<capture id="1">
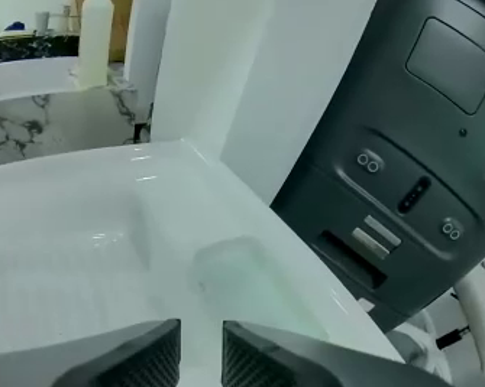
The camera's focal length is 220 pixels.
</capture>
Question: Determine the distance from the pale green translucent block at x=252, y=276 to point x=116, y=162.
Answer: 8.0 in

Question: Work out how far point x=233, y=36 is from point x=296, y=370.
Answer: 11.8 in

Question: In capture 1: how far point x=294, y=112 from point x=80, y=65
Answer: 19.1 in

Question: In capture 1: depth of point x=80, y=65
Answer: 15.4 in

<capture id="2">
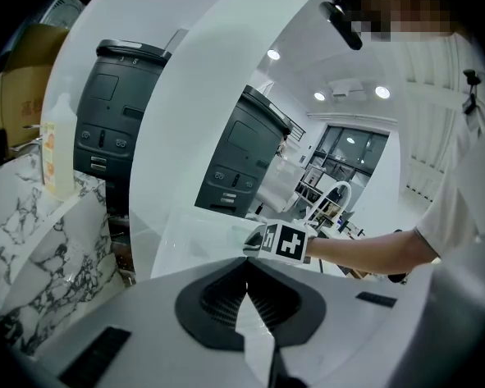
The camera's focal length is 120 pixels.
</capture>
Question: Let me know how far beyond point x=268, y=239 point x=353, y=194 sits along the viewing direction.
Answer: 146.7 in

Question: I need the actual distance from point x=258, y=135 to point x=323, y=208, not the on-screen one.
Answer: 96.6 in

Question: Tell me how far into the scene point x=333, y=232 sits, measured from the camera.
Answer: 40.4 in

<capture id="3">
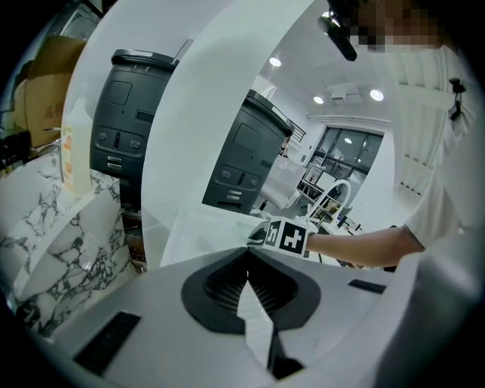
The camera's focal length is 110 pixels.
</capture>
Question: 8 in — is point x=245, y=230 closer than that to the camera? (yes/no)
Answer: No

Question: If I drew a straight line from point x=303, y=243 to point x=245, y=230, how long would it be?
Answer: 9.2 in

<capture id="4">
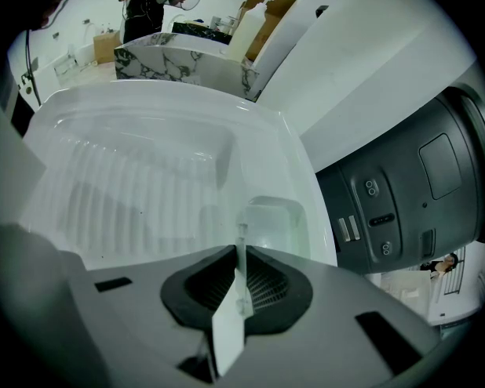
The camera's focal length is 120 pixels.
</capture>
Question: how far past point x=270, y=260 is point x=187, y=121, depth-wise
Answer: 2.2 in

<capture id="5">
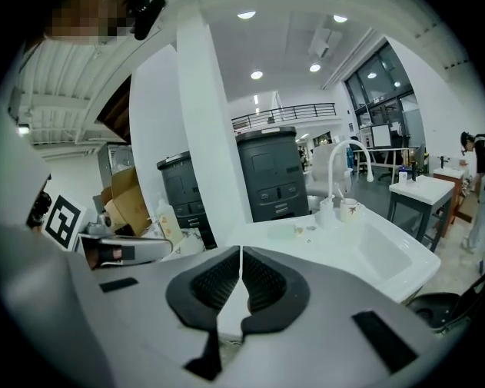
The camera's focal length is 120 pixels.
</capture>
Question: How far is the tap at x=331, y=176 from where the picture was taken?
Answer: 15.3 in

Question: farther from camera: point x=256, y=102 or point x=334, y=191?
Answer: Point x=256, y=102

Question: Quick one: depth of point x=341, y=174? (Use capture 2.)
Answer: 180.2 in

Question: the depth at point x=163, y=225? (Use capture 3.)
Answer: 15.2 in

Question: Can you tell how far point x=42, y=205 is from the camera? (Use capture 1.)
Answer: 6.4 in

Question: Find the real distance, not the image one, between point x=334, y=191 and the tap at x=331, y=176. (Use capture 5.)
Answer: 32.2 in

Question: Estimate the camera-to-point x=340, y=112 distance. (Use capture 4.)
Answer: 5.3 in

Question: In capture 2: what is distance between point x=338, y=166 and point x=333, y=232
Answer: 211.9 in

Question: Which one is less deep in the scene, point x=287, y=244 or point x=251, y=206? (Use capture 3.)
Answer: Point x=287, y=244

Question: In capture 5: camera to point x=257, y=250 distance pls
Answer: 3.8 in

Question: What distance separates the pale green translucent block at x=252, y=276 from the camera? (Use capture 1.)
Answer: 7.5 in

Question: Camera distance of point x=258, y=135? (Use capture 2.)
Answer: 26.7 in

